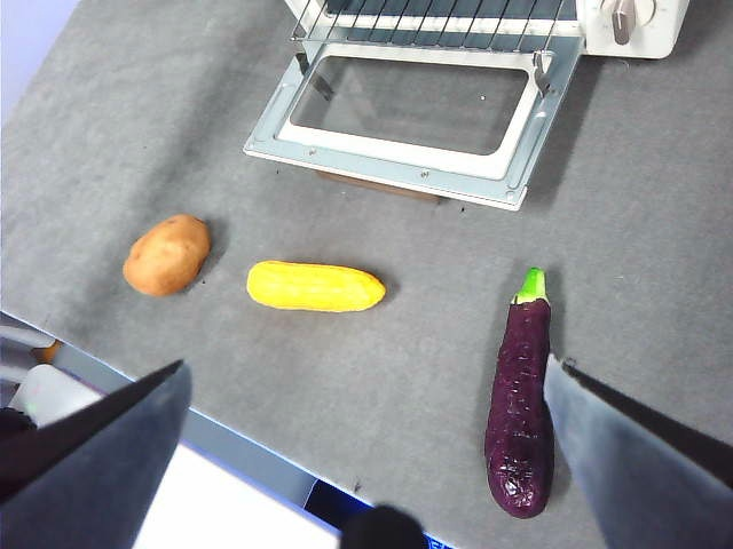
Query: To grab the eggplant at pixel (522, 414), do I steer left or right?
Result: right
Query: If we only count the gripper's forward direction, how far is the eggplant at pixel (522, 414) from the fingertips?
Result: Still 17.6 cm.
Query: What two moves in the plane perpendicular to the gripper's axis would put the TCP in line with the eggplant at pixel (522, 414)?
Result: Move 10.0 cm right and 14.3 cm down.
